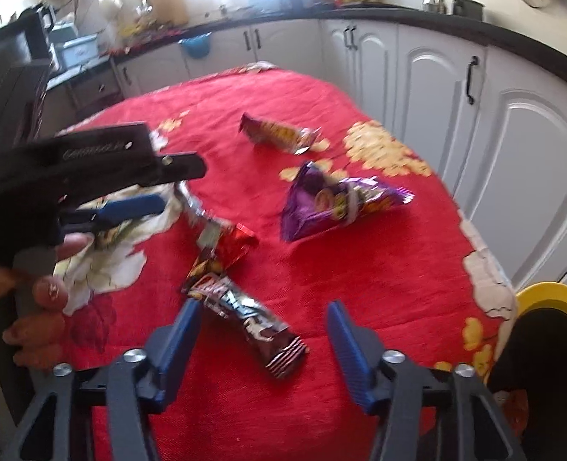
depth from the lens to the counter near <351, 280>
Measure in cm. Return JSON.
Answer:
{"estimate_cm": 13.9}
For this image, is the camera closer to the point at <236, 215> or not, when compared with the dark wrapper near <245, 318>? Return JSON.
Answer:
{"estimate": false}
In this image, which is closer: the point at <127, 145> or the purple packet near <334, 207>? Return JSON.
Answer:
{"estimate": "point at <127, 145>"}
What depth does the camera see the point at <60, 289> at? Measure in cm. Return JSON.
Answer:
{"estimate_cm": 9.3}
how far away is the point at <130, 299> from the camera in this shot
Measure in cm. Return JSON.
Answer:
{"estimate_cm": 14.1}
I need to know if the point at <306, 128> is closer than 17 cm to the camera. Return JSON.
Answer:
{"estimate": false}
